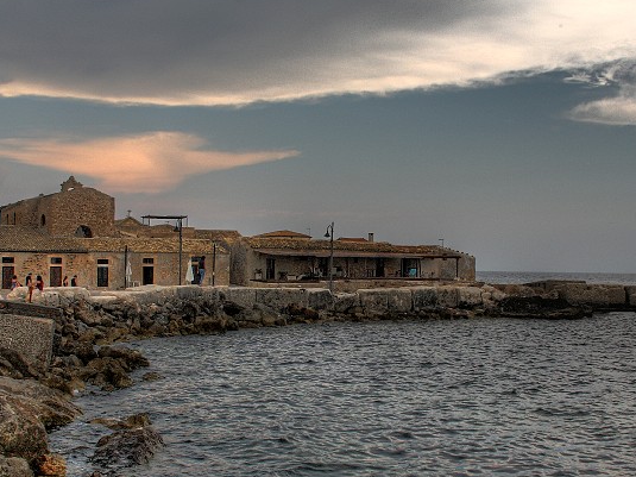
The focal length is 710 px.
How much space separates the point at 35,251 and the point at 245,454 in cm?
3464

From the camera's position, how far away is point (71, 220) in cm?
5162

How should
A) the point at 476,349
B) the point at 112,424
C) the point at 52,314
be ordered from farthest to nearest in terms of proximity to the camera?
the point at 476,349 > the point at 52,314 > the point at 112,424

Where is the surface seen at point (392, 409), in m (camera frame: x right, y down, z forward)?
(1.96, 4.48, 18.21)

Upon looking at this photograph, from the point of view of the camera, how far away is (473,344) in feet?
116

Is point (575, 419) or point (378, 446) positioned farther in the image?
point (575, 419)

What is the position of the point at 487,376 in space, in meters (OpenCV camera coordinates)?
(5.94, 4.84, 24.44)

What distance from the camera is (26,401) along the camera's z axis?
45.6 ft

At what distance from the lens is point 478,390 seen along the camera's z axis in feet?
70.4

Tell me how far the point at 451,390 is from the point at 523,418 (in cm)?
408

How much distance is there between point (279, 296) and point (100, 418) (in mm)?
29862

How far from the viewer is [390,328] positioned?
1681 inches

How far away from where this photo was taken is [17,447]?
34.8ft

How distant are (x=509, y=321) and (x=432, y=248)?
13972mm

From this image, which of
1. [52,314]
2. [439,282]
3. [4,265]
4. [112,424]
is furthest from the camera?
[439,282]

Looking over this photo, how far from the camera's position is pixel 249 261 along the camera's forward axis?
5281 centimetres

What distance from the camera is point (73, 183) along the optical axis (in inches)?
2198

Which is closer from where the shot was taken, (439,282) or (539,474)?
(539,474)

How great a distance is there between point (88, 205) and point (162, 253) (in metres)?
8.67

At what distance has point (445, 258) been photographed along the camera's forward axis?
213 ft

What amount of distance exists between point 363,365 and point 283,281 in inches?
1174

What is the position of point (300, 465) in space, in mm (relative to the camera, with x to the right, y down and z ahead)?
(-320, 4098, 12506)

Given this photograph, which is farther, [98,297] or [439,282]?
[439,282]
